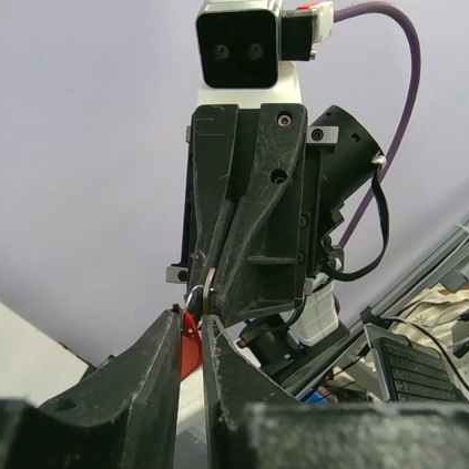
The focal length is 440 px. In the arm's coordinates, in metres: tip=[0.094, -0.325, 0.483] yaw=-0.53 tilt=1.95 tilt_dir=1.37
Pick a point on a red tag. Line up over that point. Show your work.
Red tag: pixel (191, 335)
Spot straight below the gripper: (189, 322)
Gap right in the image ≈ 0.004 m
Gap up in the image ≈ 0.001 m
Image right, in the arm's axes = (cos(yaw), sin(yaw)) = (cos(-0.53), sin(-0.53)) = (0.863, -0.506)
Image up, in the arm's axes = (-sin(yaw), cos(yaw)) = (0.506, 0.863)
Move = gap right × image right + gap up × image up = 0.004 × (0.863, -0.506) + 0.001 × (0.506, 0.863) = (0.004, -0.001) m
Target = tip + move = (0.094, -0.325) + (0.004, -0.001) = (0.098, -0.326) m
Length of the move = √(0.004² + (-0.001)²) = 0.004 m
Lined up already (within 0.02 m)? 0.004 < 0.02, so yes
